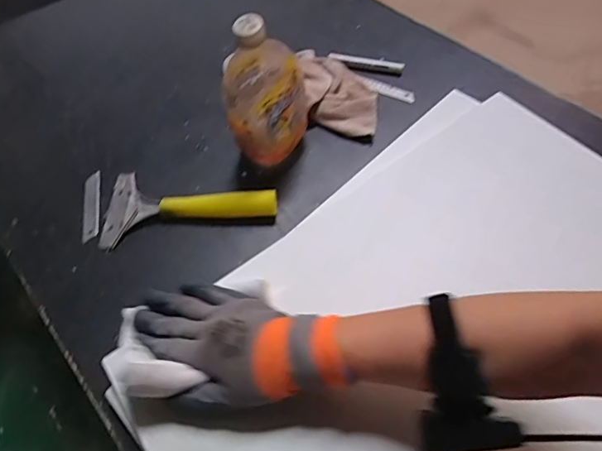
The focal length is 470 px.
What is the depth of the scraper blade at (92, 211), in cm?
59.6
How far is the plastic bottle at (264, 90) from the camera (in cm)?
53.1
